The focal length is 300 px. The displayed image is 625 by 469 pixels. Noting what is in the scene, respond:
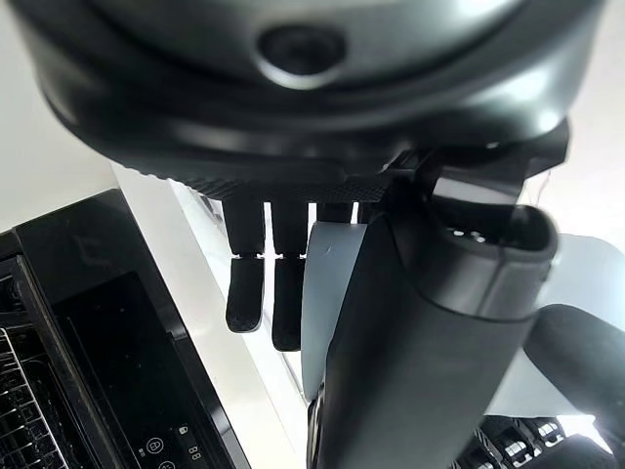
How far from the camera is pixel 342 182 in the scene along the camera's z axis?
0.076m

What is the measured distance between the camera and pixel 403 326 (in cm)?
6.6

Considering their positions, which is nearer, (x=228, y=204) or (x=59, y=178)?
(x=228, y=204)

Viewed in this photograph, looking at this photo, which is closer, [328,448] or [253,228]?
[328,448]

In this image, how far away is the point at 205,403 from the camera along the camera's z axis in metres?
0.308

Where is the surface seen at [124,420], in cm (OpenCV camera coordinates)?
(-21.1, 18.2, 31.0)

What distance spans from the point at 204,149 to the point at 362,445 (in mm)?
83

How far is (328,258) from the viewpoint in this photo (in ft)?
0.347

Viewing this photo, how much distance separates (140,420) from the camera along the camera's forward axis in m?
0.310

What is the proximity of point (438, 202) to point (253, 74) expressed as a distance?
0.138ft

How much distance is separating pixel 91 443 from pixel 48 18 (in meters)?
0.415

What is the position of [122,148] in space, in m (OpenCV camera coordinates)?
(-0.042, -0.020, 0.061)

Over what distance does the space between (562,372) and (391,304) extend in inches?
2.57

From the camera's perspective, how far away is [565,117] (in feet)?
0.194

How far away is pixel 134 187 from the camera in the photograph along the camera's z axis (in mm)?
281

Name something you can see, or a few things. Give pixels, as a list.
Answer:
- cup (328, 284)

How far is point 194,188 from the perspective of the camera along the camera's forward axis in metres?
0.082

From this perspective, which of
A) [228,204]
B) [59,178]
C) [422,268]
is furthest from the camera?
[59,178]
